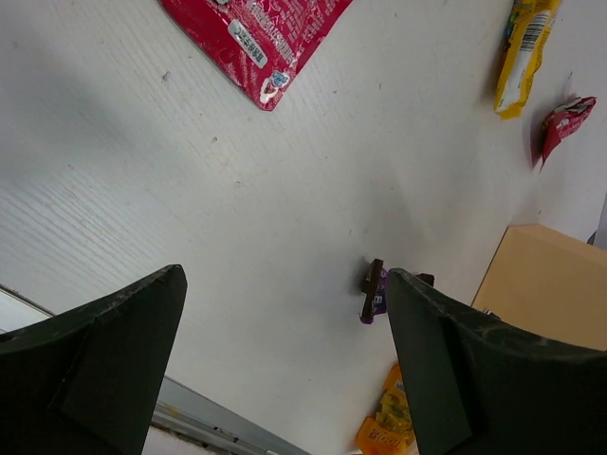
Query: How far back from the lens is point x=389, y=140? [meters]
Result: Around 0.309 m.
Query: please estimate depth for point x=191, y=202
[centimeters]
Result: Point x=191, y=202 sits about 23.3 cm away.
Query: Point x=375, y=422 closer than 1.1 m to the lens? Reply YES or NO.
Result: YES.
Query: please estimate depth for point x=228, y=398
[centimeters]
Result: It's 33.5 cm away.
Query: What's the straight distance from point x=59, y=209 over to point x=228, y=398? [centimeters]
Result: It comes to 22.5 cm.
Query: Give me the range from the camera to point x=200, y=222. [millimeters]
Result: Approximately 243 mm.
